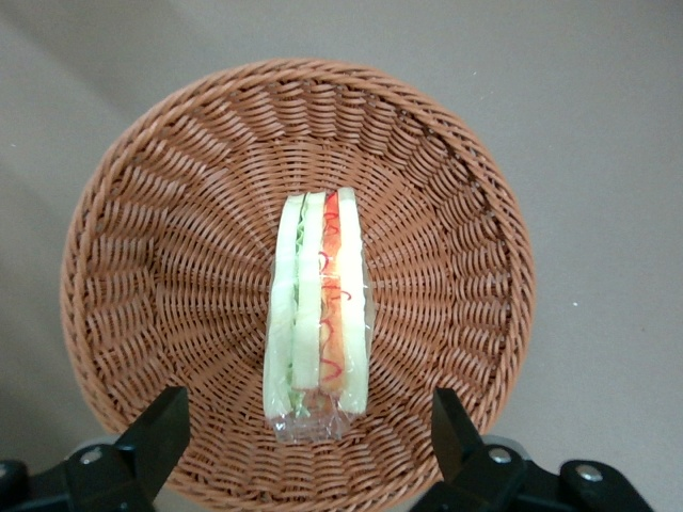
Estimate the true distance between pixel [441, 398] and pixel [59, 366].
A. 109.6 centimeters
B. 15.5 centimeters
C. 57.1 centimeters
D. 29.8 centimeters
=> D. 29.8 centimeters
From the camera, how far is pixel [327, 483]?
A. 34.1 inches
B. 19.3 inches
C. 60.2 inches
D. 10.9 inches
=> D. 10.9 inches
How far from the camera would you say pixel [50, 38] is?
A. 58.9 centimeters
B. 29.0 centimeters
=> B. 29.0 centimeters
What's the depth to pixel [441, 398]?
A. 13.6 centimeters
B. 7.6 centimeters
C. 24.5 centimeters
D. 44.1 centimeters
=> A. 13.6 centimeters
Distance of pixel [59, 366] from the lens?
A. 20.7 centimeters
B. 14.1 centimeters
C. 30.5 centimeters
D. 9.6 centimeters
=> C. 30.5 centimeters
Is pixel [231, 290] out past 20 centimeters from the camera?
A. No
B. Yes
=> B. Yes
